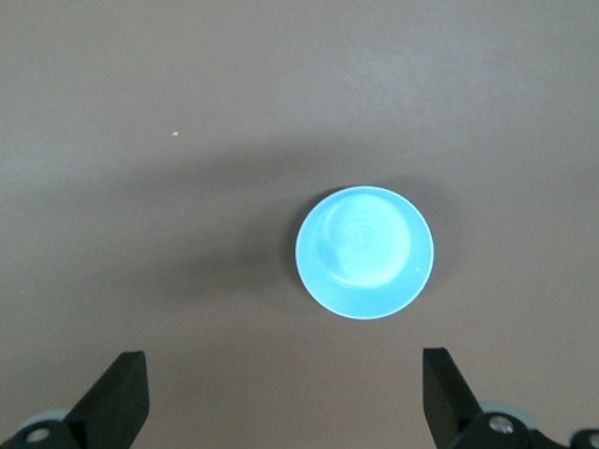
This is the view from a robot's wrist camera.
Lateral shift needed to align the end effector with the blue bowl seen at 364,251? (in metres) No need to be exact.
Right: 0.06 metres.
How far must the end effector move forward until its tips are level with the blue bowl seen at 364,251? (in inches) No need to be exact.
11 inches.
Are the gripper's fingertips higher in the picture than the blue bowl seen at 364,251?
No.
